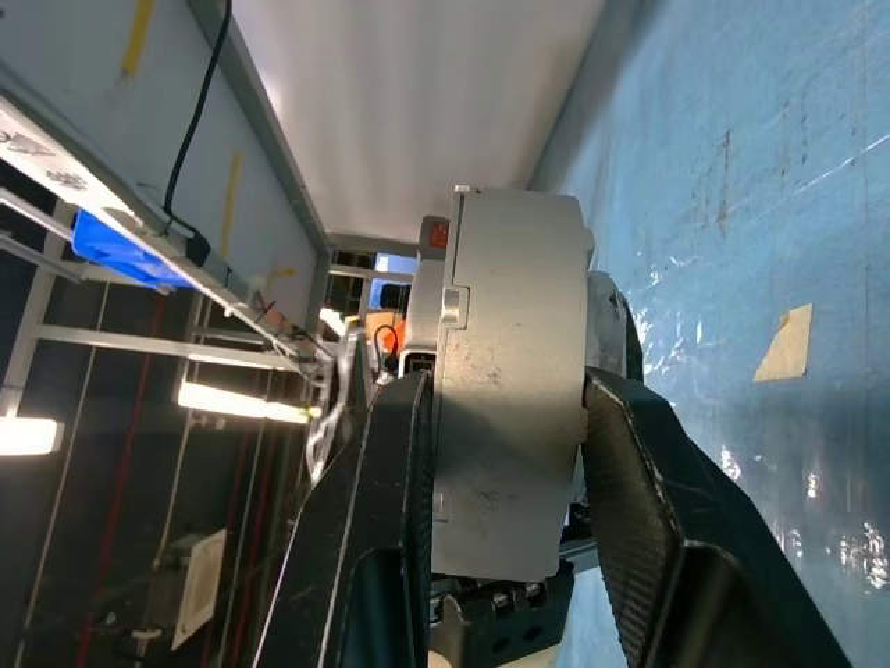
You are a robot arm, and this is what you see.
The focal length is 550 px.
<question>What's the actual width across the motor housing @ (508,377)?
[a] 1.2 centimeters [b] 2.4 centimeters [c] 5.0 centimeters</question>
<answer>[b]</answer>
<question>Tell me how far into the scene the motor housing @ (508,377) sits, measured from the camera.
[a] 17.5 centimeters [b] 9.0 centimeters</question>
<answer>[b]</answer>
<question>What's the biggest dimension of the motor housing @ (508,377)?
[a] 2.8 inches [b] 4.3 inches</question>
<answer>[a]</answer>
